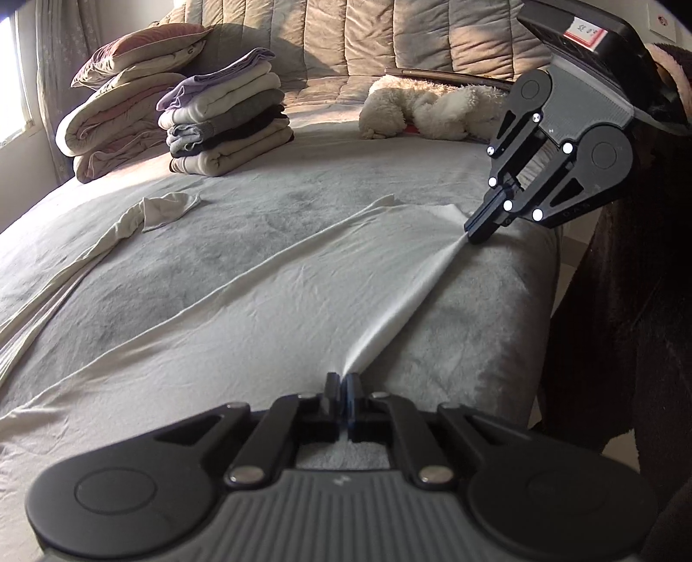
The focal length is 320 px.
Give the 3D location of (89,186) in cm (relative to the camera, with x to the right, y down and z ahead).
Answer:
(-75.4, -35.2, 70.2)

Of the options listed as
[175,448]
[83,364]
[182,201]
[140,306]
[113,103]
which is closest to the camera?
[175,448]

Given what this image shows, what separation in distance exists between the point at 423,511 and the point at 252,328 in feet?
0.55

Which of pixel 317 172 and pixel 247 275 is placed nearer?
pixel 247 275

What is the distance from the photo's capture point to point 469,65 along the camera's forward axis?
20.49 inches

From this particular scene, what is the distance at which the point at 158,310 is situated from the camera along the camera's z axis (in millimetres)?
226

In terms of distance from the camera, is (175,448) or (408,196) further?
(408,196)

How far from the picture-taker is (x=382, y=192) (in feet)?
1.07

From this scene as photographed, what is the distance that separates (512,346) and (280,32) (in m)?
1.04

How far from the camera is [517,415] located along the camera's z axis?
0.479 ft

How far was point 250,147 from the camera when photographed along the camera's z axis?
0.49m

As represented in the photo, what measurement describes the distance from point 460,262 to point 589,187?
110 mm

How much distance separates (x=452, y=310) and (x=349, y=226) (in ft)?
0.41

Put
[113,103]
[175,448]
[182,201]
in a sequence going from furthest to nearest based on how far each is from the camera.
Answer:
[113,103] > [182,201] > [175,448]

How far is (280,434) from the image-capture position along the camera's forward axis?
0.252ft

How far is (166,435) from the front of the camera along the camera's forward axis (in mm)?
70

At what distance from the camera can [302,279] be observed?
22.8 cm

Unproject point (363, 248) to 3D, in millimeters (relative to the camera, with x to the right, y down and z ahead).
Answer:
(17, -43, 247)

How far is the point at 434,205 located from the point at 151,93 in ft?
3.65

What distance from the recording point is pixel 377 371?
0.17 m

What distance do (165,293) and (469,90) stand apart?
0.50 metres

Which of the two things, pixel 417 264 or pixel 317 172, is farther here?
pixel 317 172

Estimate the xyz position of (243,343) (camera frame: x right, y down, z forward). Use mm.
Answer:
(-59, 24, 189)
